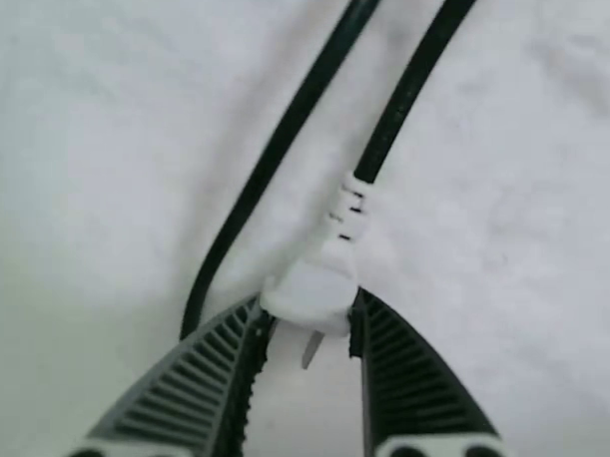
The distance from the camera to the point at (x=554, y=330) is 5.6 in.
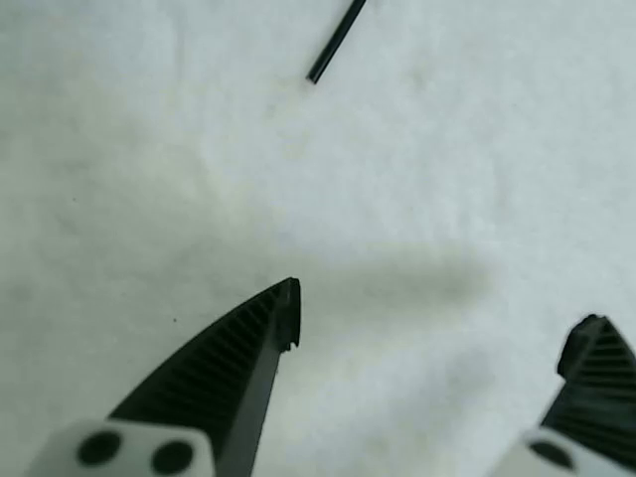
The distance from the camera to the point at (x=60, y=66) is 5.8 in.
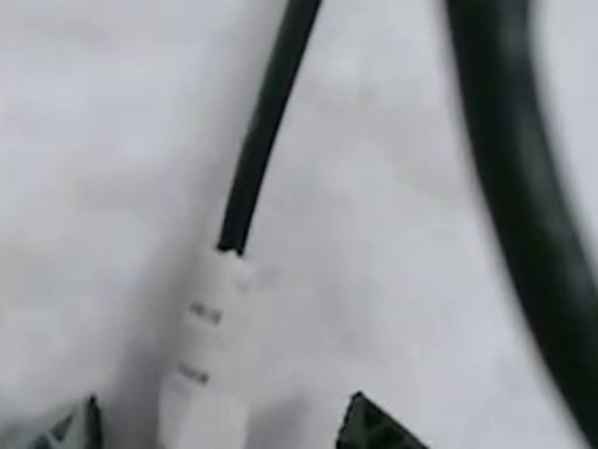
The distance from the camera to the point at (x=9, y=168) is 4.3 in.
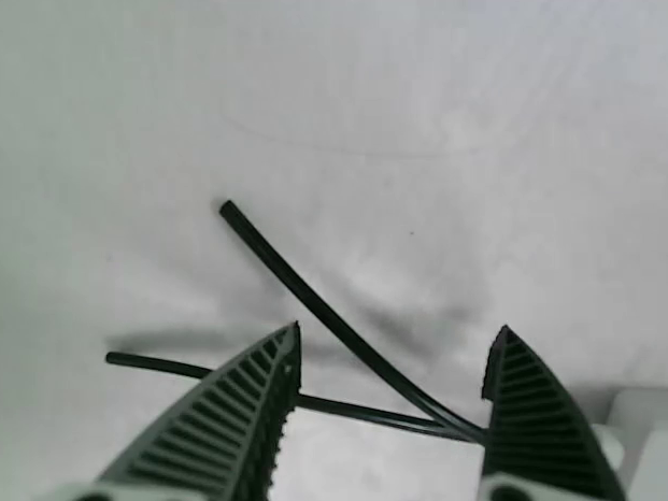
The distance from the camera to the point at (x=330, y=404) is 5.4 in.
